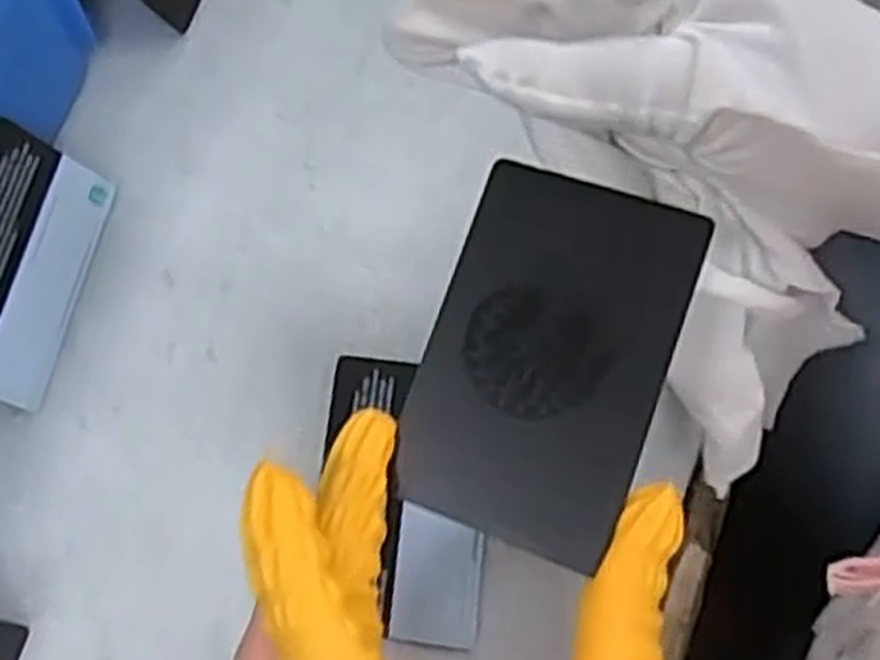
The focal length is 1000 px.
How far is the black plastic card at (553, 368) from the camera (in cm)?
23.3
